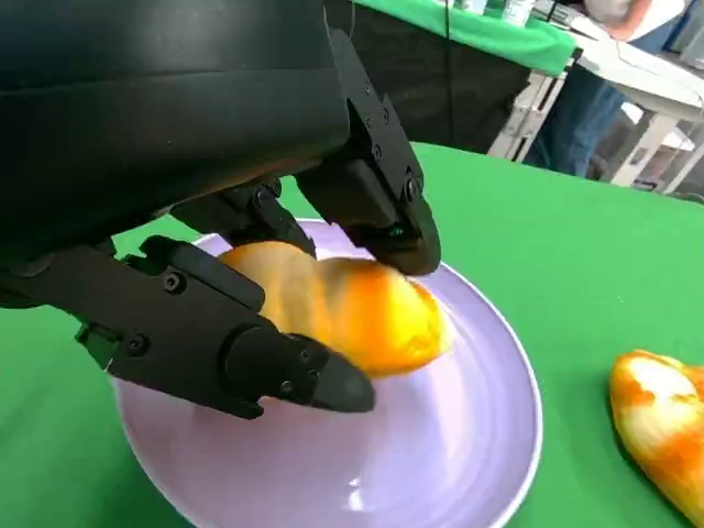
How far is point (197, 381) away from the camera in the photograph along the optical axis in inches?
3.52

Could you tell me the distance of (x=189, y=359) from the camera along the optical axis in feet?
0.289

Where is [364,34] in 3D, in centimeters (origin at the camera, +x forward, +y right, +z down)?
(81.3, 1.3, -43.8)

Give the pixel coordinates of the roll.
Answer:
(352,309)

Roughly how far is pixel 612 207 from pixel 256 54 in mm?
502

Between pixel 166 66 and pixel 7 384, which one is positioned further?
pixel 7 384

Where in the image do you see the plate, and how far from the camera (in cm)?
[462,441], 20.6 cm

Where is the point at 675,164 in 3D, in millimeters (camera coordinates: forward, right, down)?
(2108, 1566, -501)

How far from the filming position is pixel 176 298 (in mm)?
86

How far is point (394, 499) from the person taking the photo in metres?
0.179

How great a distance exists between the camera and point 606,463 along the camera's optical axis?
22.1 centimetres

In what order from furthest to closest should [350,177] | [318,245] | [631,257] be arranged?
[631,257]
[318,245]
[350,177]

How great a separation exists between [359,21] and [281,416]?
797mm

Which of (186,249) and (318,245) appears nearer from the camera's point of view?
(186,249)

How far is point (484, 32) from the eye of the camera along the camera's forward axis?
2.661 ft

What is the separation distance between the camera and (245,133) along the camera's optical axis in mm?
71

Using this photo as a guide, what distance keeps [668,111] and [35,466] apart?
1.247m

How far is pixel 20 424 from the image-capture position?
6.71 inches

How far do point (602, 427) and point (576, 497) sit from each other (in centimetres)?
5.2
